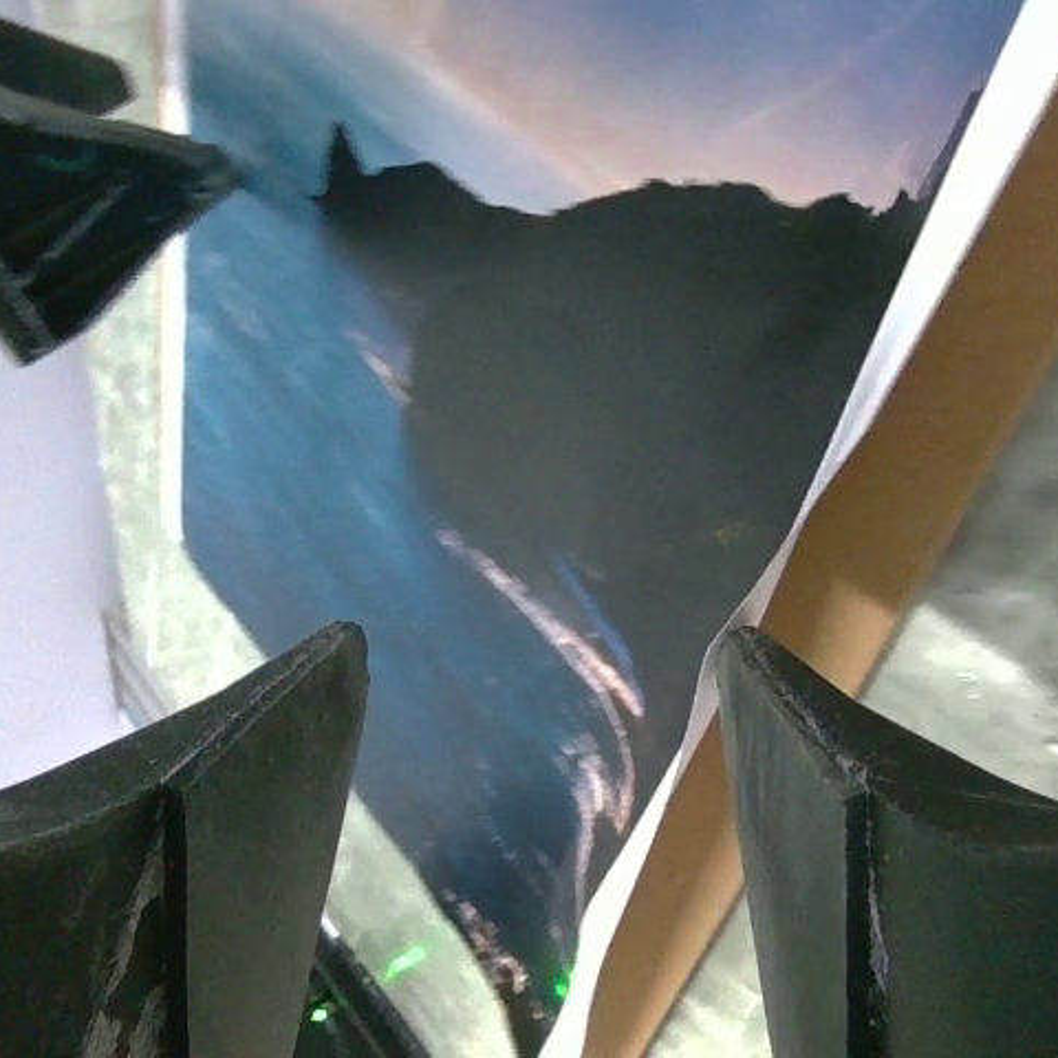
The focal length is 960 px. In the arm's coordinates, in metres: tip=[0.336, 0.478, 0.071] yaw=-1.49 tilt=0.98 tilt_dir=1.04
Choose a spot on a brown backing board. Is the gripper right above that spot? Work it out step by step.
Brown backing board: pixel (915, 468)
Going straight down, the gripper lands at: (759, 561)
Gap right in the picture ≈ 0.029 m
Gap up in the picture ≈ 0.025 m
Picture right, in the arm's axes = (cos(yaw), sin(yaw)) = (cos(-1.49), sin(-1.49)) = (0.081, -0.997)
Picture up, in the arm's axes = (-sin(yaw), cos(yaw)) = (0.997, 0.081)
Move = gap right × picture right + gap up × picture up = 0.029 × (0.081, -0.997) + 0.025 × (0.997, 0.081) = (0.027, -0.027) m
Target = tip + move = (0.336, 0.478) + (0.027, -0.027) = (0.363, 0.451) m
Distance to move = √(0.027² + (-0.027)²) = 0.038 m
Lined up (within 0.02 m)? 0.038 ≥ 0.02, so no
